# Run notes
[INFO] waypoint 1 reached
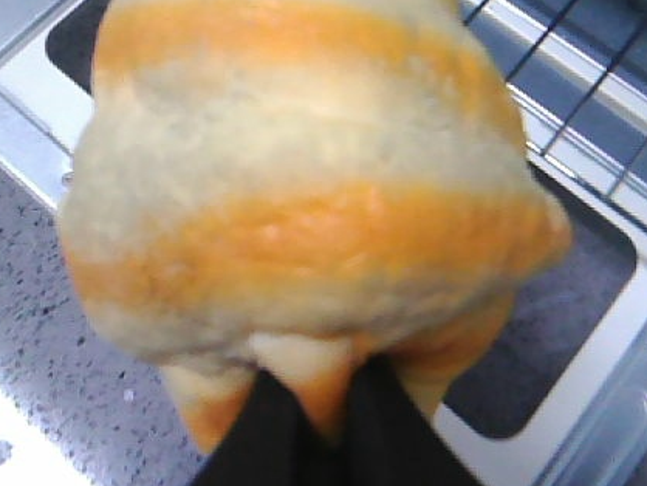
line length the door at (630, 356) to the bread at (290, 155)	20.8 cm
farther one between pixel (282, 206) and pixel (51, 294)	pixel (51, 294)
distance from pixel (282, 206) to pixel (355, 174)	1.0 cm
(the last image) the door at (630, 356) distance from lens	26.1 cm
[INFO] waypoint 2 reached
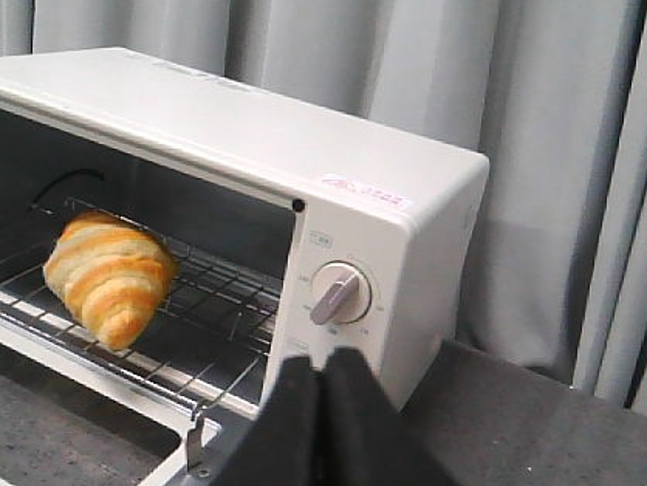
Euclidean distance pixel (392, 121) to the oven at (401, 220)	32.6 cm
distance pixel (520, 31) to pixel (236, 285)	34.6 cm
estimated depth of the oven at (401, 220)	41.5 cm
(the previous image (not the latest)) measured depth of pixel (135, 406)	27.8 cm
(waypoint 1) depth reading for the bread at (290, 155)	9.1 cm
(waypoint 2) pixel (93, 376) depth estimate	51.4 cm
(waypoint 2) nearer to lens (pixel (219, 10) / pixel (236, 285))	pixel (236, 285)
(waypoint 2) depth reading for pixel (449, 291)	58.3 cm
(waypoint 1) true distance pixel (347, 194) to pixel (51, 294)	22.6 cm
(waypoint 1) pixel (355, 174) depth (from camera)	9.2 cm
